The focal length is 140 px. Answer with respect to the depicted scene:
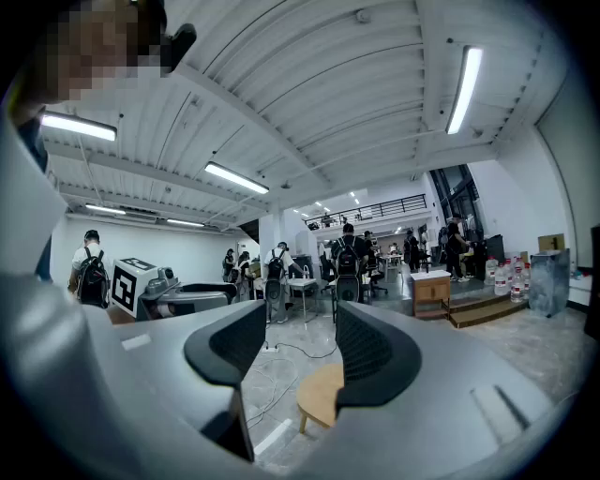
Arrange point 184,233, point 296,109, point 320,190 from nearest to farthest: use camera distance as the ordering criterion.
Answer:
point 296,109 → point 320,190 → point 184,233

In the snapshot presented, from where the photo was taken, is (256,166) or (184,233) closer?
(256,166)

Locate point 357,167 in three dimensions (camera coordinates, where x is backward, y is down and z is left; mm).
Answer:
(-2544, -1356, -1162)

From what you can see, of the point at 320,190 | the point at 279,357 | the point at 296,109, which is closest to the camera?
the point at 296,109

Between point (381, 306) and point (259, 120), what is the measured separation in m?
3.545

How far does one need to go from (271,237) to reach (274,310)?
2.167 m

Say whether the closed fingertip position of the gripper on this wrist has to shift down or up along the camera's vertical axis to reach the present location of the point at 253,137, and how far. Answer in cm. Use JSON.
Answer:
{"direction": "up", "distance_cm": 140.0}

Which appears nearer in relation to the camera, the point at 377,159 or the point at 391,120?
the point at 391,120

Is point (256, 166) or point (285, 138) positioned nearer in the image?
point (285, 138)

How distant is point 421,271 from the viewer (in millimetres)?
2150

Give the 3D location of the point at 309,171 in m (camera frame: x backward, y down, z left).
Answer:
(-2.252, -1.081, -0.179)

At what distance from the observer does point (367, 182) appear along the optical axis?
8.929 ft

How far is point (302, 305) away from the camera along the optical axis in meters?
3.309

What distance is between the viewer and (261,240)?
14.513 feet

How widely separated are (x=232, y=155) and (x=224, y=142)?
299 mm

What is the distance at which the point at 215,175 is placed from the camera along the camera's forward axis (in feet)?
7.893

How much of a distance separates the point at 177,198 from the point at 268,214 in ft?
8.410

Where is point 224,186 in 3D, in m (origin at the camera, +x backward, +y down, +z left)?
(-2.846, -1.098, 1.658)

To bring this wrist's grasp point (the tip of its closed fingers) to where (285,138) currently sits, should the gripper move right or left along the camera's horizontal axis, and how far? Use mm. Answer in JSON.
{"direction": "left", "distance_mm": 184}

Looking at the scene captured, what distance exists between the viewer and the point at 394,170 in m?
2.343

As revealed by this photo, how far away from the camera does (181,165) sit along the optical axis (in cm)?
187.8

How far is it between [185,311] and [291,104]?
6.263 feet

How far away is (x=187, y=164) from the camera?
75.19 inches

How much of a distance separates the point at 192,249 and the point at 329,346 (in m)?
5.091

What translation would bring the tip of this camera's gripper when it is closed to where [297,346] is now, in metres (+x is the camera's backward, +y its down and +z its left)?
(-1.690, 1.603, 0.016)

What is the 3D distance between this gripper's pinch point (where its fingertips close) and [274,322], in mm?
3147

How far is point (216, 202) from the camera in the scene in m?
3.605
